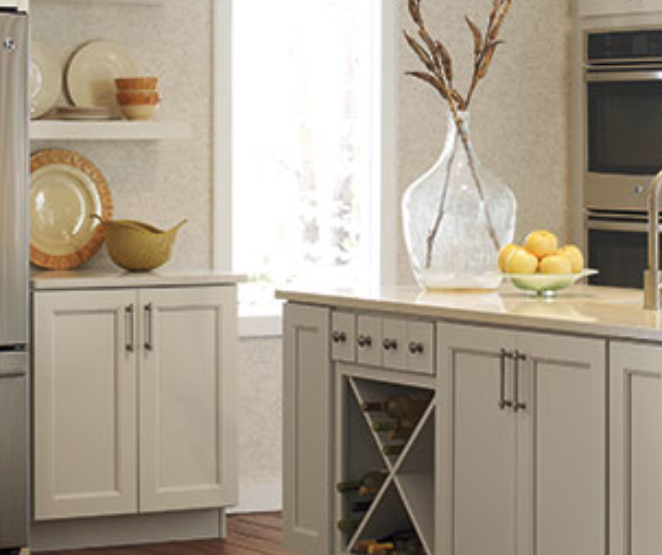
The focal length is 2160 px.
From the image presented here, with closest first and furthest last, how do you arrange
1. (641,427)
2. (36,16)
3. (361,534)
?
(641,427) → (361,534) → (36,16)

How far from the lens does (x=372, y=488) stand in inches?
241

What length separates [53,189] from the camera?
7.38 meters

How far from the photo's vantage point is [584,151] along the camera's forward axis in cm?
829

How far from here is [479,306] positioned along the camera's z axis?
18.4 ft

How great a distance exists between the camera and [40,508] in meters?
7.02

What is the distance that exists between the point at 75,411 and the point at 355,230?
1538mm

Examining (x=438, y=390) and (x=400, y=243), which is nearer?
(x=438, y=390)

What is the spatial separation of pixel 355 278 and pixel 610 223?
3.25 feet

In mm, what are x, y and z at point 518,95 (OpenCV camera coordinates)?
(724, -704, 8306)

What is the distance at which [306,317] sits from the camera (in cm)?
636

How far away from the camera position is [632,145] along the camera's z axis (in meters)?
8.01

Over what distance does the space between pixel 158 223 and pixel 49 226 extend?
1.67ft

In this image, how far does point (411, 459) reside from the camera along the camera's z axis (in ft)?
19.5

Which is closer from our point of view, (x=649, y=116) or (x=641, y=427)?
(x=641, y=427)

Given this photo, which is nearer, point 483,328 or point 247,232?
point 483,328

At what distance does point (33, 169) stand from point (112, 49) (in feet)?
1.69

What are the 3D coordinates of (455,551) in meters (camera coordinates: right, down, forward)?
(0.32, 0.71, 5.63)

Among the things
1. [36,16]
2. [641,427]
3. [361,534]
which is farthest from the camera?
[36,16]

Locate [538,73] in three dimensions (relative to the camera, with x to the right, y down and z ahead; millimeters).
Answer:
(803, -791, 8335)

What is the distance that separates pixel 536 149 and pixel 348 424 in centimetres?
245

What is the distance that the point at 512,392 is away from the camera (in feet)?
17.6

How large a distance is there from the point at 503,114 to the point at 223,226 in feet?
4.08
